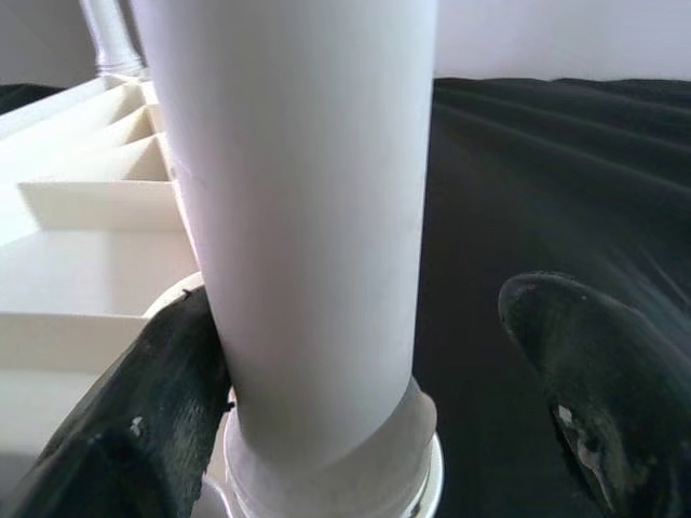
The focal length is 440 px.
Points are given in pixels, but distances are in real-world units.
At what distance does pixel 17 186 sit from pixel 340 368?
292 mm

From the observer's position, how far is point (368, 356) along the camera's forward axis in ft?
0.224

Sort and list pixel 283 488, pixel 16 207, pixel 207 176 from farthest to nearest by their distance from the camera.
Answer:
pixel 16 207 → pixel 283 488 → pixel 207 176

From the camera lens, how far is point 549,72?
463 millimetres

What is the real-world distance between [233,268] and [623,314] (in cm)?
6.1

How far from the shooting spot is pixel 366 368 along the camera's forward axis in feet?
0.228

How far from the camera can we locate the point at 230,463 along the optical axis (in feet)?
0.307

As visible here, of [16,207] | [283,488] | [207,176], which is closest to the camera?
[207,176]

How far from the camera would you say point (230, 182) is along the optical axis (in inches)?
2.23

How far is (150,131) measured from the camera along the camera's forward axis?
36.5cm

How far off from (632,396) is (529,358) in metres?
0.026

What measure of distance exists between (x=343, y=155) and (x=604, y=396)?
0.053 m

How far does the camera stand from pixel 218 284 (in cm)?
6.7

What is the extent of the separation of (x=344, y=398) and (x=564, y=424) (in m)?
0.037

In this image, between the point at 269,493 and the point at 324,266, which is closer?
the point at 324,266

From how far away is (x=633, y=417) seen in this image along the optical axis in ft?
0.198

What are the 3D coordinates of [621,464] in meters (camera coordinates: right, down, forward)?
(0.039, 0.030, 0.062)

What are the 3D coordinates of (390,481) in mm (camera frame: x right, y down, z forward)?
(8, 41, 79)

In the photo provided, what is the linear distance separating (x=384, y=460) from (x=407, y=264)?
3.8cm

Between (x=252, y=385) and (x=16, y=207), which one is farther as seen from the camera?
(x=16, y=207)

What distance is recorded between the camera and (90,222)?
261 mm

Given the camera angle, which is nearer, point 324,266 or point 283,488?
point 324,266

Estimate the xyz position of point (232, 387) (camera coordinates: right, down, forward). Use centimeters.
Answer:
(-2.1, 2.5, 8.2)
